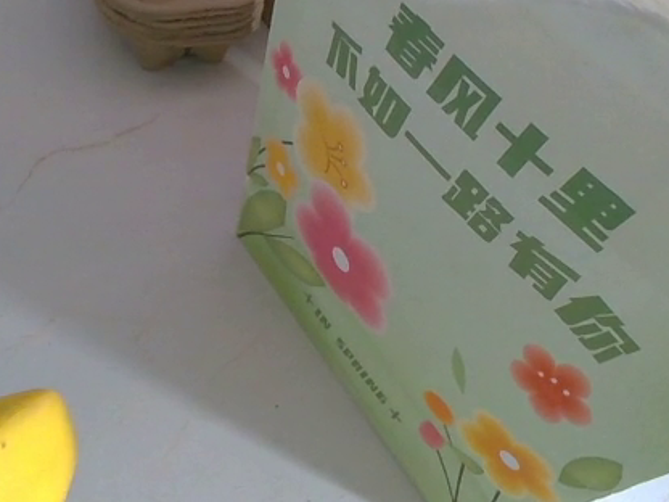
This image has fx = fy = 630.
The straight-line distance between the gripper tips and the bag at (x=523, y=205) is 96 millimeters.
